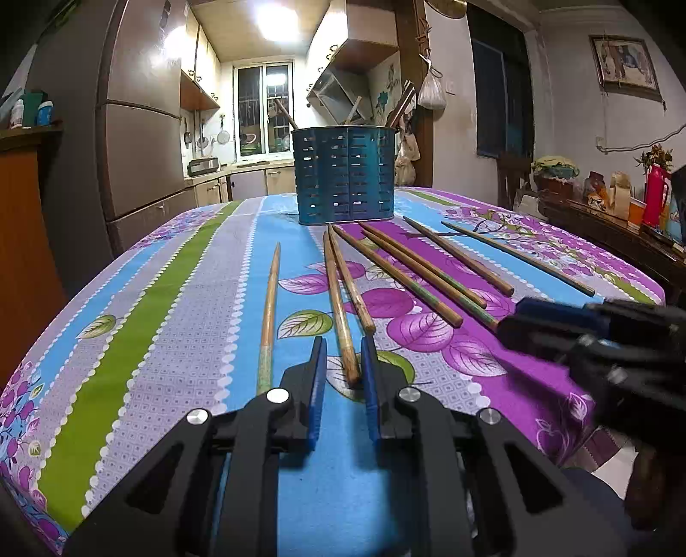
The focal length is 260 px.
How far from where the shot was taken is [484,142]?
55.99 inches

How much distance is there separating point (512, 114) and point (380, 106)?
1.07 metres

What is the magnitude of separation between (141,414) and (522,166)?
7.265ft

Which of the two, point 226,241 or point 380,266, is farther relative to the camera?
point 226,241

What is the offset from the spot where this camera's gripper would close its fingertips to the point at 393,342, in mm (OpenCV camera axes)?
(27, -2, 8)

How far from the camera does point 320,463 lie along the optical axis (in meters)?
0.08

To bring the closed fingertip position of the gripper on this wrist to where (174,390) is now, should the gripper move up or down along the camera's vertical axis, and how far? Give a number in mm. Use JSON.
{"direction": "down", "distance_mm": 19}

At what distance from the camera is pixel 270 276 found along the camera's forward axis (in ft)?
0.71

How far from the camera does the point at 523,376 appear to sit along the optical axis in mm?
104

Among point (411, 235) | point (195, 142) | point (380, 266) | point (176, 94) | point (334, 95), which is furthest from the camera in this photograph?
point (195, 142)

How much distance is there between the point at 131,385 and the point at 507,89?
238.2 cm

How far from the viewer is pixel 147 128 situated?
1.889 feet

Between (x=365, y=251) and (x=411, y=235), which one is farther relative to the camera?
(x=411, y=235)

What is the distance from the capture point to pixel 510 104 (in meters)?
1.36

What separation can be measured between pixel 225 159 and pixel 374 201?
127.27 inches

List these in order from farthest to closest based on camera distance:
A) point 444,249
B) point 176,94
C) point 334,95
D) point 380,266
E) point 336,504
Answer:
1. point 334,95
2. point 176,94
3. point 444,249
4. point 380,266
5. point 336,504

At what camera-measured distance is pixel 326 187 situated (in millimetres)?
343

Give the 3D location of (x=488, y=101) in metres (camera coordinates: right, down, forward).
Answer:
(1.012, -1.274, 1.298)

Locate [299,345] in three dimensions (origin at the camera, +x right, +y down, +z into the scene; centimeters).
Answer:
(-2.4, 3.4, 13.9)

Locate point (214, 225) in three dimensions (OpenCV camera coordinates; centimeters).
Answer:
(-23.0, -10.3, 41.7)

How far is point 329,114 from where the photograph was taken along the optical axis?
2.61 metres

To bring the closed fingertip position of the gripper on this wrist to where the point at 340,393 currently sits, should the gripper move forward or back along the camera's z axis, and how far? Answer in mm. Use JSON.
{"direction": "back", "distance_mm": 21}

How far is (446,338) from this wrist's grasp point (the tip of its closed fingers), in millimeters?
59

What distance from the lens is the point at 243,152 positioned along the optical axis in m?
2.93

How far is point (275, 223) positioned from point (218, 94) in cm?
322.1

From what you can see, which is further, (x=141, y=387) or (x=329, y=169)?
(x=329, y=169)

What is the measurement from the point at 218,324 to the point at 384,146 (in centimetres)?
31.3
